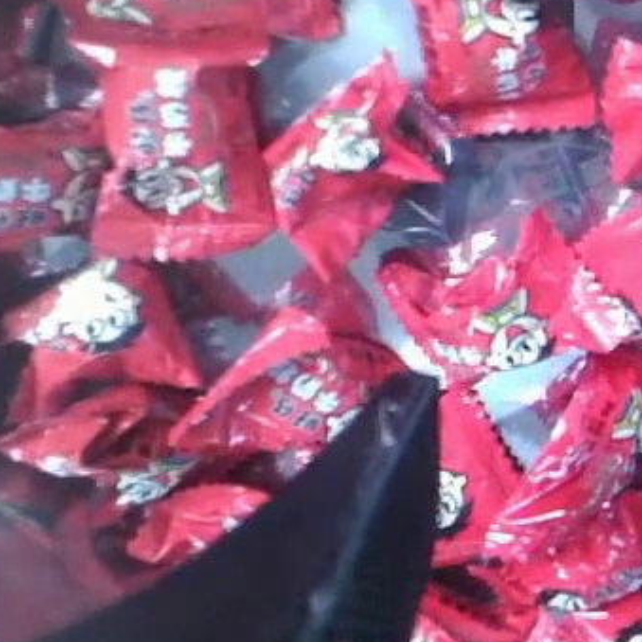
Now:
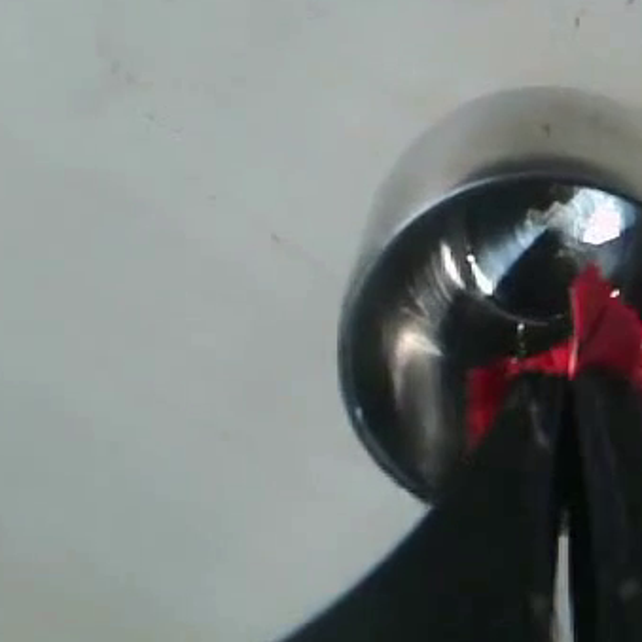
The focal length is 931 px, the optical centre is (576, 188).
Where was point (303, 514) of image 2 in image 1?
out of view
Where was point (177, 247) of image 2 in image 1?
out of view
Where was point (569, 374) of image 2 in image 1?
on the gripper
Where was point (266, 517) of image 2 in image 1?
out of view
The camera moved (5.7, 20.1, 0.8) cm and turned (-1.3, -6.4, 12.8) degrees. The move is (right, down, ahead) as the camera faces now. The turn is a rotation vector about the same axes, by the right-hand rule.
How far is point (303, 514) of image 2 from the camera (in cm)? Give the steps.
Match in image 1: out of view, so can't triangulate
Depth ≈ 25.3 cm
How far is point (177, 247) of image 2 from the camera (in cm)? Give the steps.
Match in image 1: out of view, so can't triangulate
Depth ≈ 23.0 cm
